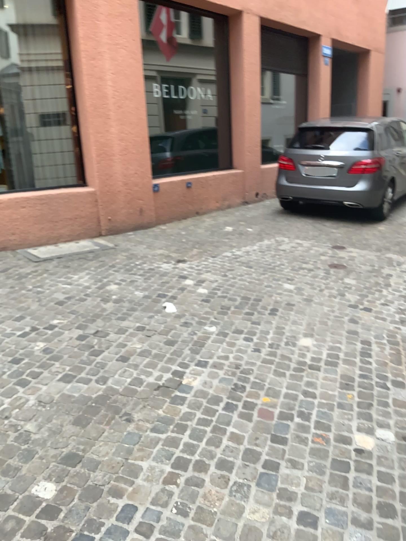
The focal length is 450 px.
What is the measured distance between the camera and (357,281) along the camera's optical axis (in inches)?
185

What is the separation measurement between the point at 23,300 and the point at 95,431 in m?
1.94

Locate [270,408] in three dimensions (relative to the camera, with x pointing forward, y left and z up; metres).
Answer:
(2.59, -0.39, -0.82)

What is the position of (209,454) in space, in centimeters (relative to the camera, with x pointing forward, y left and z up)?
(221, -4, -93)

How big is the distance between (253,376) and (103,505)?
4.23 ft

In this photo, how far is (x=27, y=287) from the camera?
4.18 m

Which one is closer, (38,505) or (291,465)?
(38,505)

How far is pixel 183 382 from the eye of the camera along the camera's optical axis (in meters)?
2.81

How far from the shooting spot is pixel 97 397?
261cm

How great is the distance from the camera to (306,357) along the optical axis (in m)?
3.16

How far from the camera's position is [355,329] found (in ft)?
11.9

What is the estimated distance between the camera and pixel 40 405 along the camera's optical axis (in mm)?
2512

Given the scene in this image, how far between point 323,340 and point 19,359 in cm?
216

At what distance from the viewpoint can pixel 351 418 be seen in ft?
8.27

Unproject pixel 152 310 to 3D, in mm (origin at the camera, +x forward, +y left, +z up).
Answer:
(3799, 417, -386)

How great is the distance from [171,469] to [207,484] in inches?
7.3

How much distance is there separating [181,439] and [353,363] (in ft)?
4.60

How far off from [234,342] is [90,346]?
1.03 metres

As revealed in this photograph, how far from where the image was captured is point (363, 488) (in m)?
2.07
